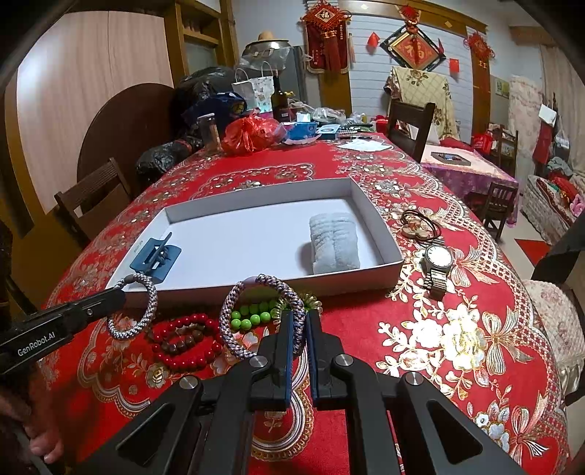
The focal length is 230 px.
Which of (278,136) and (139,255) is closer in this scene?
(139,255)

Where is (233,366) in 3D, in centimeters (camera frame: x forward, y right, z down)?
(7.5, -2.2, 3.9)

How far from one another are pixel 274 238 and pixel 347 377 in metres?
0.237

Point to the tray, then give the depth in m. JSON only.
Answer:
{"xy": [329, 285], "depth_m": 0.195}

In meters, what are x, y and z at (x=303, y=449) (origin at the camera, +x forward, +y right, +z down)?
(0.112, 0.006, 0.127)

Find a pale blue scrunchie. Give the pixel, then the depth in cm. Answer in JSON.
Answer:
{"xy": [335, 241], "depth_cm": 21.4}

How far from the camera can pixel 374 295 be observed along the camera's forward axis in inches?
8.13

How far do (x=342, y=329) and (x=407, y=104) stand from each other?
0.911 metres

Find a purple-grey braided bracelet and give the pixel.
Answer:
(224, 322)

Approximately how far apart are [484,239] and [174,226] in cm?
51.0

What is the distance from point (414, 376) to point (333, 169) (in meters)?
0.486

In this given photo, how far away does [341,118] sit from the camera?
901 mm

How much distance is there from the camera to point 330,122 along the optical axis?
883 mm

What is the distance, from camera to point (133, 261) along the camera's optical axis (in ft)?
0.816

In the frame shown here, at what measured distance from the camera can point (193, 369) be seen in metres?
0.166

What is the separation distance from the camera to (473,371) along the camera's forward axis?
0.410ft

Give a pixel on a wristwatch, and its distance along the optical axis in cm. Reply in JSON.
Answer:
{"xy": [437, 263], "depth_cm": 20.7}

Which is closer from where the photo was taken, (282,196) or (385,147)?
(282,196)

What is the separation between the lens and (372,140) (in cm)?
69.8

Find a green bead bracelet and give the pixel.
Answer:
(252, 318)

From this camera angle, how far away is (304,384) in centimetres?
15.1

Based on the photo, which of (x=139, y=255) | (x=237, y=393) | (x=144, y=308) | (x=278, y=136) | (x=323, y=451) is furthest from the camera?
(x=278, y=136)
